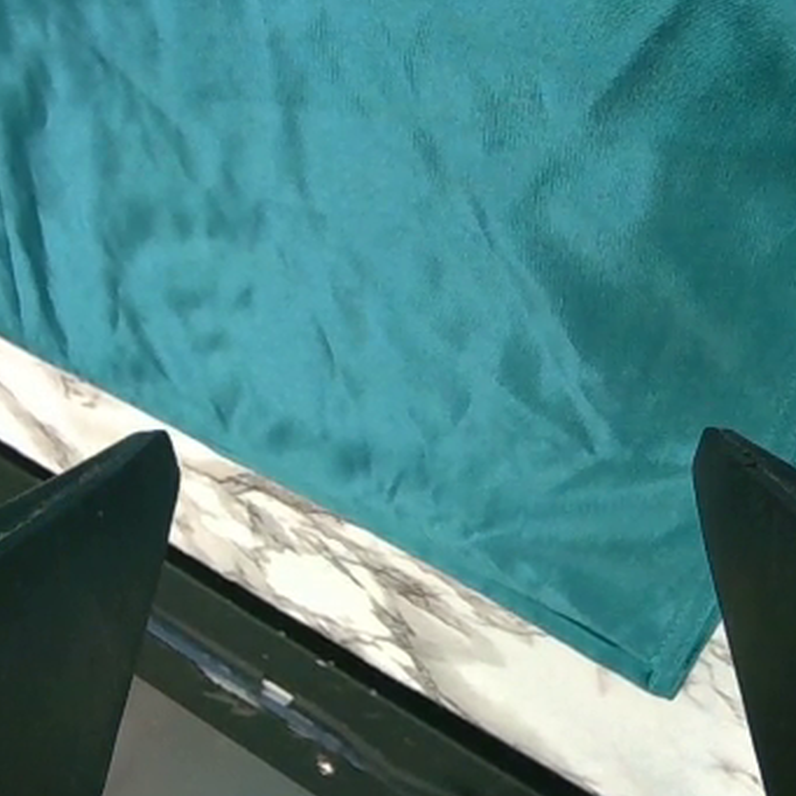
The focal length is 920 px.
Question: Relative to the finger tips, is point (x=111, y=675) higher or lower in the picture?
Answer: lower

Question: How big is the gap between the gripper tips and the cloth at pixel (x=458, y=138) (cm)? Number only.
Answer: 9

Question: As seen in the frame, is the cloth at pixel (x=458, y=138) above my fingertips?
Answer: yes

